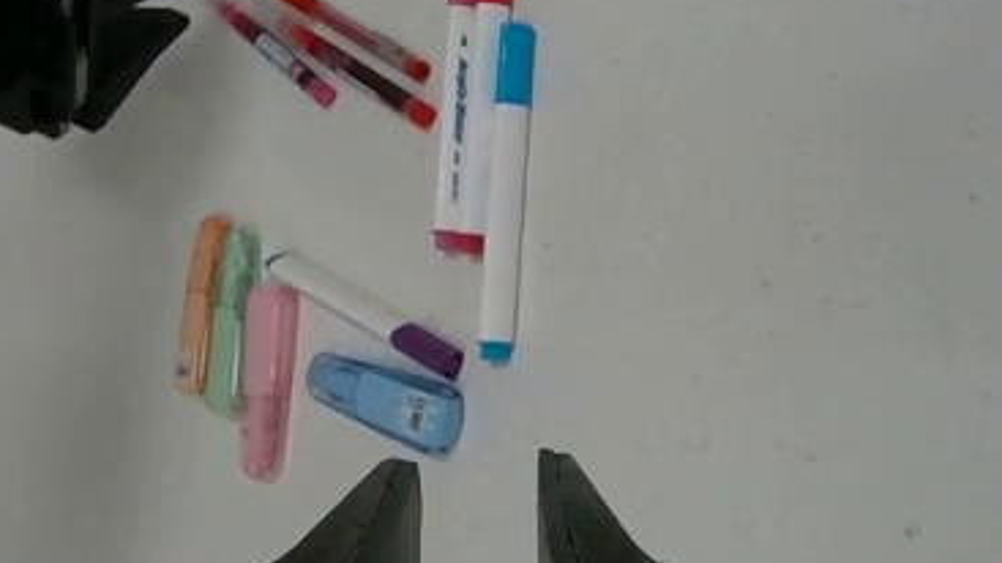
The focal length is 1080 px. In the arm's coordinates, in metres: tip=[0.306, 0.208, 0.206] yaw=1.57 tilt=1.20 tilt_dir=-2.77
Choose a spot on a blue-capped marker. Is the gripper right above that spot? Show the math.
Blue-capped marker: at (501, 277)
Spot straight below the gripper: (967, 499)
Offset right in the image ≈ -0.153 m
Offset up in the image ≈ 0.083 m
Image right, in the arm's axes = (cos(yaw), sin(yaw)) = (cos(1.57), sin(1.57)) = (0.001, 1.000)
Image up, in the arm's axes = (-sin(yaw), cos(yaw)) = (-1.000, 0.001)
Move = offset right · image right + offset up · image up = -0.153 · (0.001, 1.000) + 0.083 · (-1.000, 0.001) = (-0.083, -0.153) m
Target = tip + move = (0.306, 0.208) + (-0.083, -0.153) = (0.223, 0.055) m
Distance to move = √((-0.083)² + (-0.153)²) = 0.174 m
Lined up (within 0.02 m)? 0.174 ≥ 0.02, so no
